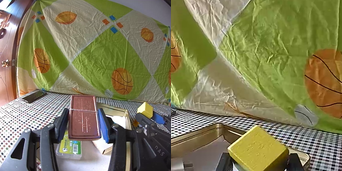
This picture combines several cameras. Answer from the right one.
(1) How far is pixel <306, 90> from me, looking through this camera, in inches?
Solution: 16.2in
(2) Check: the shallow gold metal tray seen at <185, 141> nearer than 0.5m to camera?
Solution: Yes
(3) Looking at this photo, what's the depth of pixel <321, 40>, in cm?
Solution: 38.4cm
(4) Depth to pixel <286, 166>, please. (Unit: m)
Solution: 0.100m
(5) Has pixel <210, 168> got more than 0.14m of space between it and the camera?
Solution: Yes
